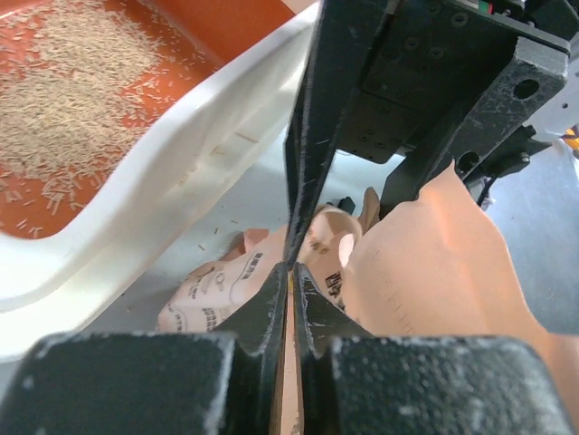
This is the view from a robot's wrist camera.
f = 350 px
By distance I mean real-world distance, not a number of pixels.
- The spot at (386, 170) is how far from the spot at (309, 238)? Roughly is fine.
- approx. 36cm
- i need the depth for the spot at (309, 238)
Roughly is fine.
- approx. 17cm
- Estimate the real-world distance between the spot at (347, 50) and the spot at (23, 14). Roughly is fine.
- approx. 36cm
